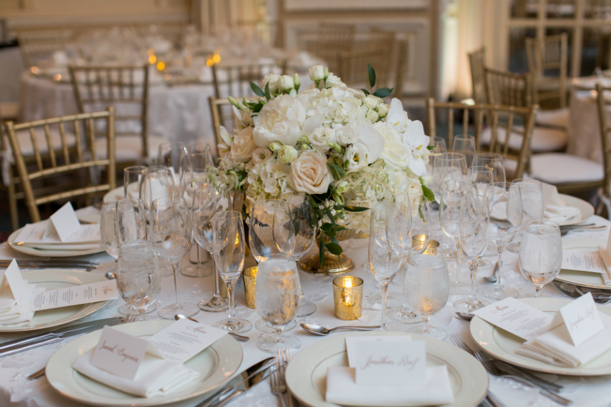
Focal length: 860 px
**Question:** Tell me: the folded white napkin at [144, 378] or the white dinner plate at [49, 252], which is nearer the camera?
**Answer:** folded white napkin

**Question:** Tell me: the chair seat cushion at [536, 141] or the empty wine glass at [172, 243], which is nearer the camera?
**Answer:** empty wine glass

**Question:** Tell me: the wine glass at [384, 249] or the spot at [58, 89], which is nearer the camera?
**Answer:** wine glass at [384, 249]

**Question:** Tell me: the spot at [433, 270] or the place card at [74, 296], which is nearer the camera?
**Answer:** spot at [433, 270]

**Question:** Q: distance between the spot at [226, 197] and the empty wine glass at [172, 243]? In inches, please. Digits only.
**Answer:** 5.9

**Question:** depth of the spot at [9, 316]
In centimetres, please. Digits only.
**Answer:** 147.5

